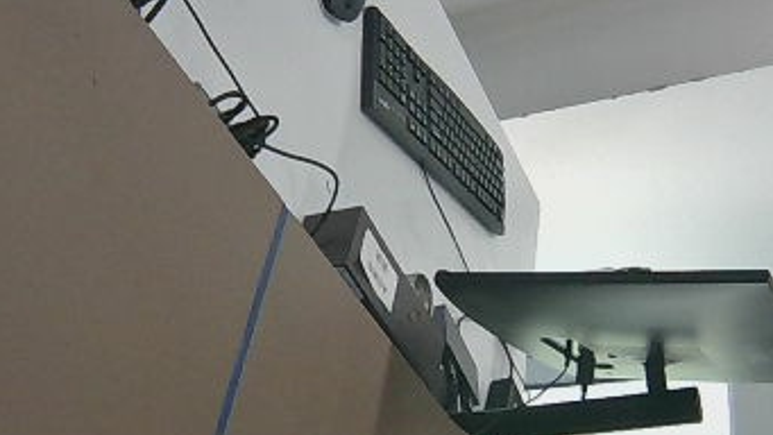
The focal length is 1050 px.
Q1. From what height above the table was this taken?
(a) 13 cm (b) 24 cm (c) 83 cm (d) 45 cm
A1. d

